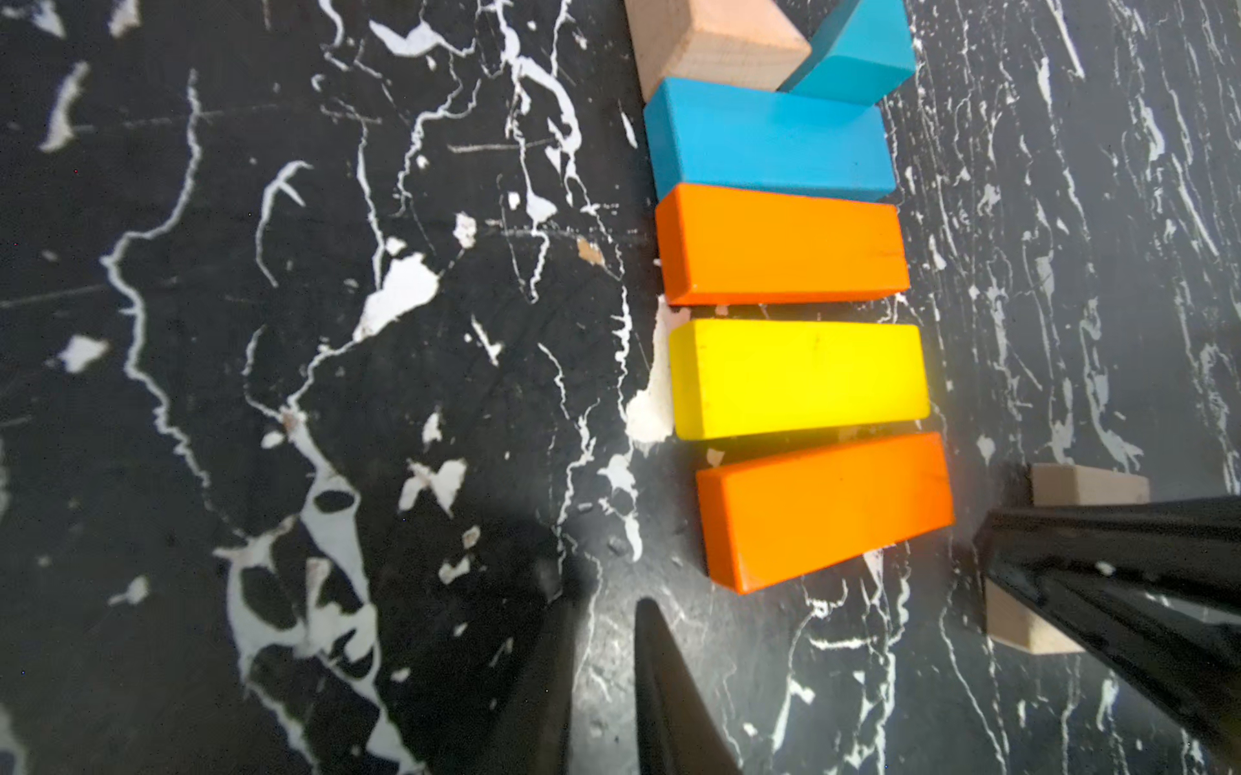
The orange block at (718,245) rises 1.5 centimetres from the work surface.
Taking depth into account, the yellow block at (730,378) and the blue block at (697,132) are 6.6 centimetres apart.
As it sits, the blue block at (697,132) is 1.6 centimetres tall.
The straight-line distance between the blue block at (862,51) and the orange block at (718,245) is 7.5 centimetres.
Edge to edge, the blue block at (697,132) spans 3.1 centimetres.
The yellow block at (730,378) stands 1.8 centimetres high.
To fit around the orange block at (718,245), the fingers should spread 3.1 centimetres.
